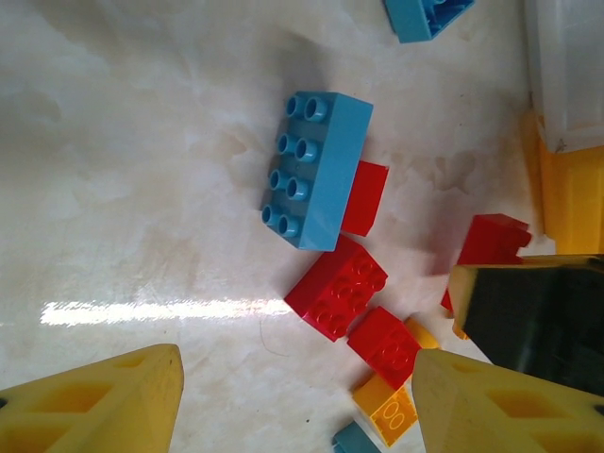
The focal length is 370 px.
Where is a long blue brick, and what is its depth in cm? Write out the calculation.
Position in the image: (316, 170)
Edge pixels: (294, 245), (333, 93)
Apparent size = √((333 − 294)² + (245 − 93)²) = 157 px
True size ≈ 6.2 cm
Depth = focal length × true size / apparent size = 370 × 6.2 / 157 = 14.6 cm
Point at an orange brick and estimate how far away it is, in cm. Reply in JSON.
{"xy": [392, 408], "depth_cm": 24.8}
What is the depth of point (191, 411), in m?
0.193
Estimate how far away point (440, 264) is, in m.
0.259
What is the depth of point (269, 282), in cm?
19.1
